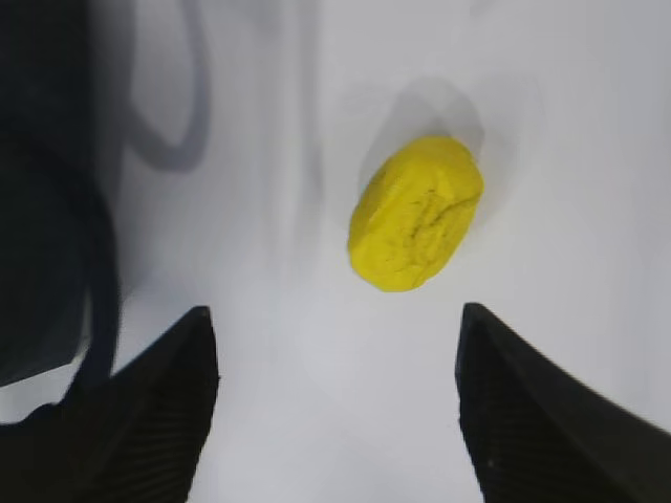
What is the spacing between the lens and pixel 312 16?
27.1 cm

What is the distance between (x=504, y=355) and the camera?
9.3 centimetres

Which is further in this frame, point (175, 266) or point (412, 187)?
point (175, 266)

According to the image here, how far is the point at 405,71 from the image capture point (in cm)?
25.9

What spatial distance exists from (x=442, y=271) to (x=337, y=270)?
6.0 cm

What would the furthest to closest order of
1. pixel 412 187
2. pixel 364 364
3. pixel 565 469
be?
pixel 364 364 > pixel 412 187 > pixel 565 469

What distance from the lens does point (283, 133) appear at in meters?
0.290

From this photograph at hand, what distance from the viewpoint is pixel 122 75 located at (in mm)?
320

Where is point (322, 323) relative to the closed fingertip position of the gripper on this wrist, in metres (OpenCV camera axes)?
(-0.008, 0.028, 0.182)

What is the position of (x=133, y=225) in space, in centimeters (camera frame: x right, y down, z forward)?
(-13.4, -0.5, 33.9)

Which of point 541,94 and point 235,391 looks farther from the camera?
point 235,391

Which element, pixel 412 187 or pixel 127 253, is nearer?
pixel 412 187

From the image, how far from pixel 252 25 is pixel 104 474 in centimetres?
26.4

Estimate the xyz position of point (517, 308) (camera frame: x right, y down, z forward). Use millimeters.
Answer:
(91, 38, 261)

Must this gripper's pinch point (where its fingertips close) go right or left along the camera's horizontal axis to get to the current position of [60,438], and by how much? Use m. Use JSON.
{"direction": "left", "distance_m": 0.036}

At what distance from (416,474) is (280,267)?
14.3 centimetres

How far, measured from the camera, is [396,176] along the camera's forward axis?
22.4 cm

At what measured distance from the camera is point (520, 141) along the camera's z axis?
24.5cm

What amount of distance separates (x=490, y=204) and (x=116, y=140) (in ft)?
0.767

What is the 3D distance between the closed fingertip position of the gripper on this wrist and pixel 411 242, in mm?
107

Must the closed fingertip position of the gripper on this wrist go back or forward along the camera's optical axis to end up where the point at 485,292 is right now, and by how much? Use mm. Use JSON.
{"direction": "forward", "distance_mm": 144}

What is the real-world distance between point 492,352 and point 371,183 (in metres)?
0.161

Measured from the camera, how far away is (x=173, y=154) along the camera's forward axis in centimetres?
31.8

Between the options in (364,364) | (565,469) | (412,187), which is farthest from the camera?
(364,364)

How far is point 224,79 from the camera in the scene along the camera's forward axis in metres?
0.296

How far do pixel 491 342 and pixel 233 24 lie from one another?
25.0 centimetres

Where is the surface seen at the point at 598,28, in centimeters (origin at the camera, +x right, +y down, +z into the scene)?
(11.3, -8.8, 22.5)
